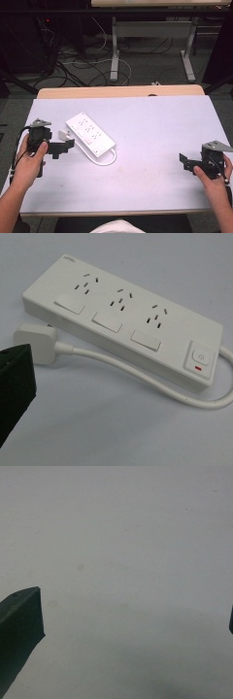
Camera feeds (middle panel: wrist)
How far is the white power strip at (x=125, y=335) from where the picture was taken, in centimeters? 21.4 centimeters.
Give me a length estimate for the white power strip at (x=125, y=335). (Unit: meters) 0.209 meters.
